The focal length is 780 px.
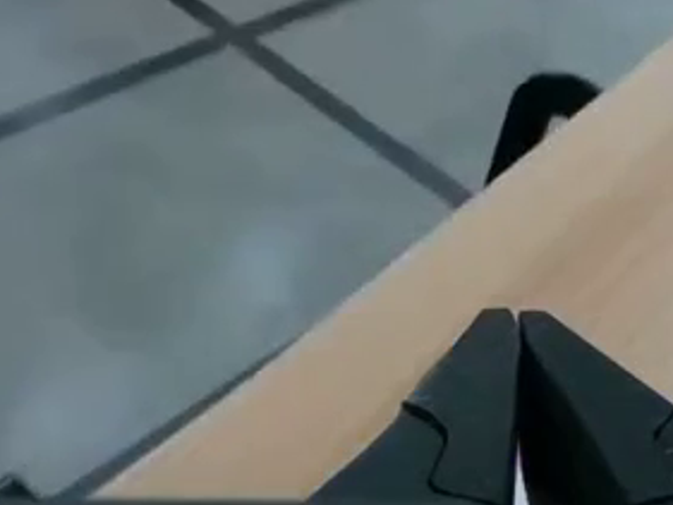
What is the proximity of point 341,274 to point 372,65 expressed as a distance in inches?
30.24

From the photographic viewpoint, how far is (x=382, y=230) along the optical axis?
1695 millimetres

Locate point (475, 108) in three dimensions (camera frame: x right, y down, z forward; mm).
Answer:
(372, -383, 2025)

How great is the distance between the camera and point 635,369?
22.9 centimetres

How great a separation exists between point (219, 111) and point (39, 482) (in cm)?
97.1

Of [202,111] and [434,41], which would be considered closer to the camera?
[202,111]

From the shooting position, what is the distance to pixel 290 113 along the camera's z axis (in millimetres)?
1951

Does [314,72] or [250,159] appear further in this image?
[314,72]

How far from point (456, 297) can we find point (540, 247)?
0.130ft

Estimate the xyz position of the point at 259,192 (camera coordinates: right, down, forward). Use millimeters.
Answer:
(-160, -133, 1745)

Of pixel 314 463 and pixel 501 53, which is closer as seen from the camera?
pixel 314 463

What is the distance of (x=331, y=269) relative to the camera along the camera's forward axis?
1.609m

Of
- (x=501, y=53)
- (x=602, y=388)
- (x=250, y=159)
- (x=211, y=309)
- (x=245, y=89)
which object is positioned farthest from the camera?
(x=501, y=53)

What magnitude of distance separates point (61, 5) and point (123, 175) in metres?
0.725

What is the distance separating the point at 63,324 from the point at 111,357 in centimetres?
11.7

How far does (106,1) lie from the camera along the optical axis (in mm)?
2231

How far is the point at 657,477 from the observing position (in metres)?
0.059

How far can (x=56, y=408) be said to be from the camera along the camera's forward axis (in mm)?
1363

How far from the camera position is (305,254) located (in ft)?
5.351

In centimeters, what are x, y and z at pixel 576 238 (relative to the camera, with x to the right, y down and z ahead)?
(8.5, -0.5, 26.5)

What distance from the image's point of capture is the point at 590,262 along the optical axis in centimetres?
25.7

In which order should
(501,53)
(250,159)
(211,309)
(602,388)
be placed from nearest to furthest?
1. (602,388)
2. (211,309)
3. (250,159)
4. (501,53)

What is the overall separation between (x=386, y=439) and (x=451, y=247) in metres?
0.193
